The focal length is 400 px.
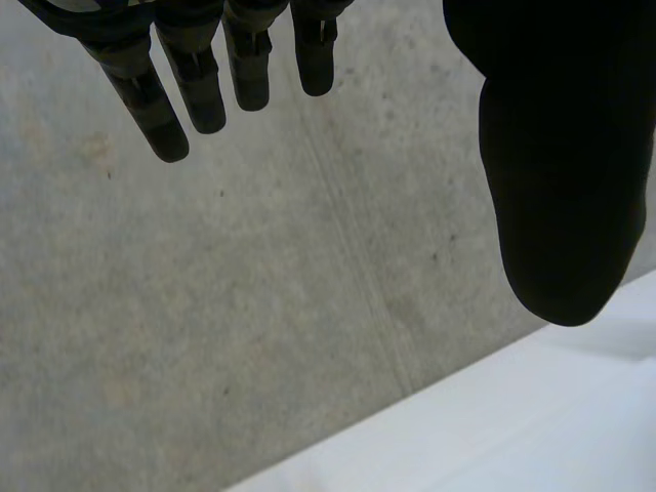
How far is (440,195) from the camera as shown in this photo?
0.554 metres

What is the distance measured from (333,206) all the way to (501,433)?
31.8cm

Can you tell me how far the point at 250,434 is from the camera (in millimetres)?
462

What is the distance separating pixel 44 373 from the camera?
16.28 inches

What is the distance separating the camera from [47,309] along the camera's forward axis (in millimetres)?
419

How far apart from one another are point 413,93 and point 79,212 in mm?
444

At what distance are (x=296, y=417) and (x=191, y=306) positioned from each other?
0.180 m

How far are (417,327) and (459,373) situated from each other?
0.279ft

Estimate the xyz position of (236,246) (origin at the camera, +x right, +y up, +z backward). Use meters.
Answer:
(-0.109, 0.003, -0.476)

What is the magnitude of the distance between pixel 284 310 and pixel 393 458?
0.201m

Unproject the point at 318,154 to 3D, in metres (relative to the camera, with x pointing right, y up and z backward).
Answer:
(-0.014, 0.121, -0.512)

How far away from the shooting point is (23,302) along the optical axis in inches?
16.30

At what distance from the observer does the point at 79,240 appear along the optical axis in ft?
1.419

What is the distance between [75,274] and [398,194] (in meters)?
0.393

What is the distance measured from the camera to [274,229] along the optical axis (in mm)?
489

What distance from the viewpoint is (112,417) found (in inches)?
16.78

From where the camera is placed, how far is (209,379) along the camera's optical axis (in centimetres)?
45.5

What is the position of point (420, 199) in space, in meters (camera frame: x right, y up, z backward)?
(0.124, 0.068, -0.545)
